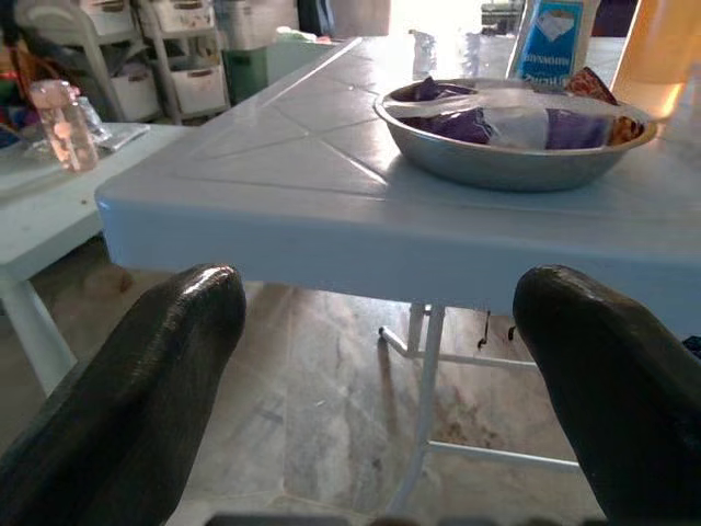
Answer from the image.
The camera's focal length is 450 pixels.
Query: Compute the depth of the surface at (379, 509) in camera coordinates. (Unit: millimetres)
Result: 832 millimetres
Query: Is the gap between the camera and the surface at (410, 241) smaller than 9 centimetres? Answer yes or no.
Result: no
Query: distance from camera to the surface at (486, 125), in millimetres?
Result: 262 millimetres
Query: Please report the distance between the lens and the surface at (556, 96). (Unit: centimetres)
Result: 29 centimetres
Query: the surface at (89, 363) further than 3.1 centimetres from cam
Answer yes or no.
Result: yes
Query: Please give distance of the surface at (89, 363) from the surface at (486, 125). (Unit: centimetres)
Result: 25 centimetres
